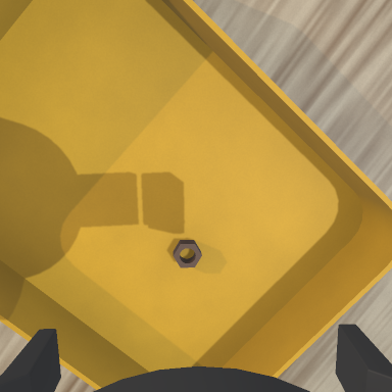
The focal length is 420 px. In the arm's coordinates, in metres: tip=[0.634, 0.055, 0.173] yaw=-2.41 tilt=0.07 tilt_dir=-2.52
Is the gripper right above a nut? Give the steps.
Nut: at (187, 261)
Spot straight below the gripper: (183, 247)
Gap right in the picture ≈ 0.002 m
Gap up in the picture ≈ -0.008 m
Picture right, in the arm's axes = (cos(yaw), sin(yaw)) = (cos(-2.41), sin(-2.41)) = (-0.744, -0.668)
Picture up, in the arm's axes = (-sin(yaw), cos(yaw)) = (0.668, -0.744)
Move = gap right · picture right + gap up · picture up = 0.002 · (-0.744, -0.668) + (-0.008) · (0.668, -0.744) = (-0.007, 0.005) m
New position = tip + move = (0.634, 0.055) + (-0.007, 0.005) = (0.627, 0.060) m
Length of the move = √((-0.007)² + 0.005²) = 0.009 m
Lined up (within 0.02 m)? 0.009 < 0.02, so yes
